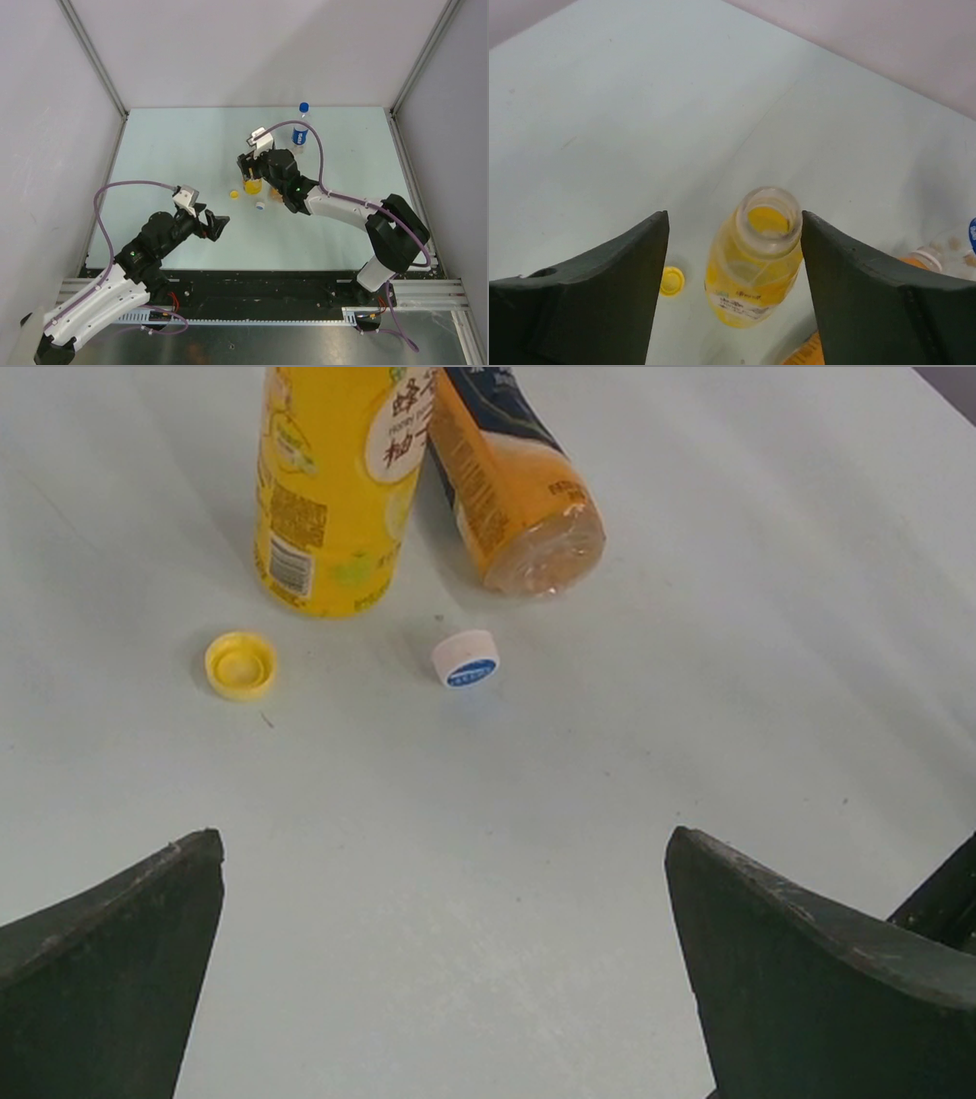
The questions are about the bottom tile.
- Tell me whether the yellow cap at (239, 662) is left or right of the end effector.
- Left.
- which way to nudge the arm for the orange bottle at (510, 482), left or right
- Right.
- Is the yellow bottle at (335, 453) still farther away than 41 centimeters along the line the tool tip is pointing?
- No.
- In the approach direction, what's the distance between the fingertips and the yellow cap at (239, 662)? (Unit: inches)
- Around 6.6 inches.
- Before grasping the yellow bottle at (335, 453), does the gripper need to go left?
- Yes.
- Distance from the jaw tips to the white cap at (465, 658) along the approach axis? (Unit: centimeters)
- Around 17.3 centimeters.
